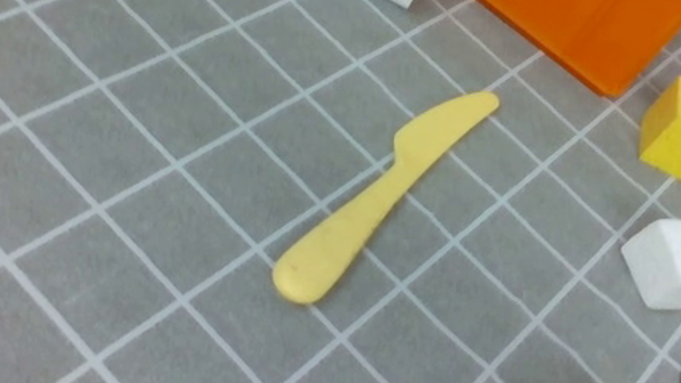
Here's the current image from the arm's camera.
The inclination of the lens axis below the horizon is 48 deg.
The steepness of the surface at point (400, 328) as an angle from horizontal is 0 deg.
